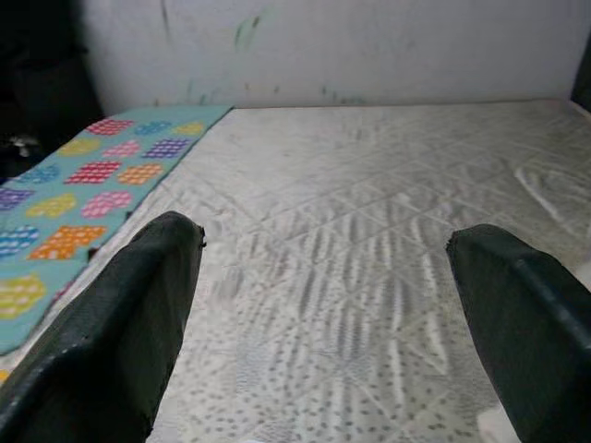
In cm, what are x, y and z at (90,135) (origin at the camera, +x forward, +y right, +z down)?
(133.4, -71.9, -29.3)

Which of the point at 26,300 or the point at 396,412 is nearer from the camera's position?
the point at 396,412

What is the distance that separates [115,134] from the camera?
1.327m

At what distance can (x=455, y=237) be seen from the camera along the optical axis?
104mm

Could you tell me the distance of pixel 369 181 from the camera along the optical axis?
92.3 cm

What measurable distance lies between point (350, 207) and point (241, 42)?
0.881m

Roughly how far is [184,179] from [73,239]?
0.308 m

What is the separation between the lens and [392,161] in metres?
0.999

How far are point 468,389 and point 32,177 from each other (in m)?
1.221

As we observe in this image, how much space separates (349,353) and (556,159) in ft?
2.587

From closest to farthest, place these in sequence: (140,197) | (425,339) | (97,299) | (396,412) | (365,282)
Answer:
1. (97,299)
2. (396,412)
3. (425,339)
4. (365,282)
5. (140,197)

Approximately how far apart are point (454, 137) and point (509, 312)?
1.130 metres

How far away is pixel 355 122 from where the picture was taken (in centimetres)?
125.7

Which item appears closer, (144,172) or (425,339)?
(425,339)

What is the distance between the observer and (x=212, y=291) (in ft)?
2.143

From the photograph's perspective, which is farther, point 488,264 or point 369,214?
point 369,214

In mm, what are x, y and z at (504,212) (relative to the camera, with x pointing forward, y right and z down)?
(779, 433, -11)

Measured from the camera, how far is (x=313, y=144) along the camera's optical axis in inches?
44.60

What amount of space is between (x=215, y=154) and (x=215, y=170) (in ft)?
0.361

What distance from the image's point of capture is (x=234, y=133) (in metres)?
1.269

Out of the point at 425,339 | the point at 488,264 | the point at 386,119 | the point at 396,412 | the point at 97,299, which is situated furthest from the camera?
the point at 386,119

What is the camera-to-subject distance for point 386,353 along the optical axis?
52.2 centimetres

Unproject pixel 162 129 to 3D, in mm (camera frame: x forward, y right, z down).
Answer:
(1331, -464, -312)
